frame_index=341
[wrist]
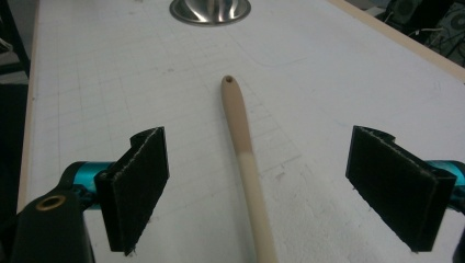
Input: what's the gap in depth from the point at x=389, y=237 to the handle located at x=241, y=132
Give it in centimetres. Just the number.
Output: 5.3
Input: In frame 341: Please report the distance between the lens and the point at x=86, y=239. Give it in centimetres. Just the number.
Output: 4.9
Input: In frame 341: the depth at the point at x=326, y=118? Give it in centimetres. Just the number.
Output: 26.4
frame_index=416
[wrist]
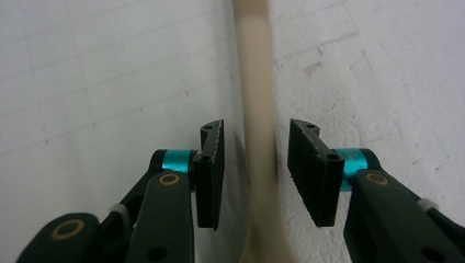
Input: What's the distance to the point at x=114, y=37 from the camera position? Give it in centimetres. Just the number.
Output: 12.5
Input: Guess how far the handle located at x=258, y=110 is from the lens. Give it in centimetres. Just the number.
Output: 10.8
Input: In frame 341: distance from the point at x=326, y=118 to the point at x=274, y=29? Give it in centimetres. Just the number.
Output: 19.7
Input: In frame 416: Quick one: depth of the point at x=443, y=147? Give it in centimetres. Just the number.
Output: 11.1
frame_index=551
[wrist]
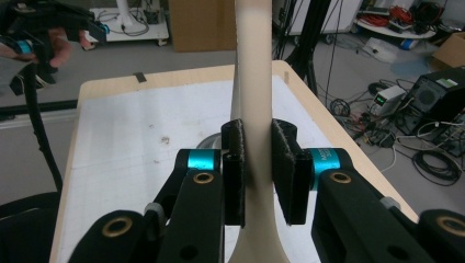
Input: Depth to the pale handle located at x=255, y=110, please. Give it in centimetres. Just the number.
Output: 9.8
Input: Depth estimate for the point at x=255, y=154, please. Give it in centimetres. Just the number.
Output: 10.4
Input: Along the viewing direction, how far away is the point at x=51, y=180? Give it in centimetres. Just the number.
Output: 109.9
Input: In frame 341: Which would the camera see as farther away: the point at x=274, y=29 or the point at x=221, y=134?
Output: point at x=274, y=29
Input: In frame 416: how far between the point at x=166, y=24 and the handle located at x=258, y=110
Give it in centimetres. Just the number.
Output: 6.9
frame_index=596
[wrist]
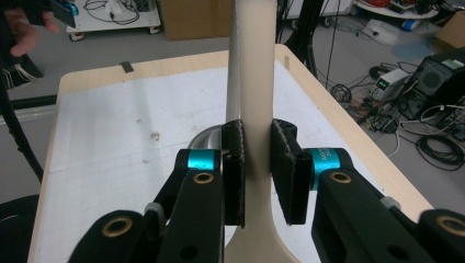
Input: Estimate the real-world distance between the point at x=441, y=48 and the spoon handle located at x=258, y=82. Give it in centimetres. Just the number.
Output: 284.9
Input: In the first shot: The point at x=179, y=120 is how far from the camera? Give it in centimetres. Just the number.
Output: 26.0
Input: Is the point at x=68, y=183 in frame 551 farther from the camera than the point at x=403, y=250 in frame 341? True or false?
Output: true
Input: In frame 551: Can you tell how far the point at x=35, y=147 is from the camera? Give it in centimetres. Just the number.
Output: 121.2
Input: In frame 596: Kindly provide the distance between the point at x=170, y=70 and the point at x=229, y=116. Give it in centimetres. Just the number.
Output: 32.6
